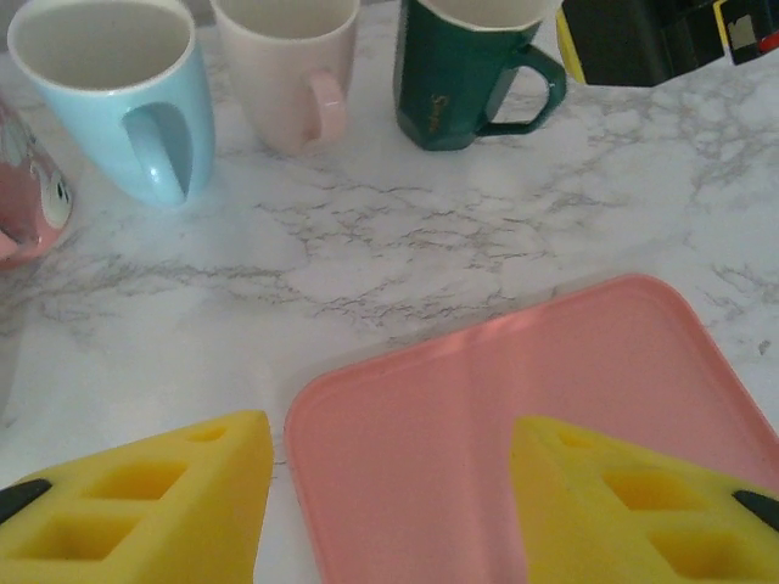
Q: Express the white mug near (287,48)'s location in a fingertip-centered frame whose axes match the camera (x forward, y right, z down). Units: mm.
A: (150, -53, -155)
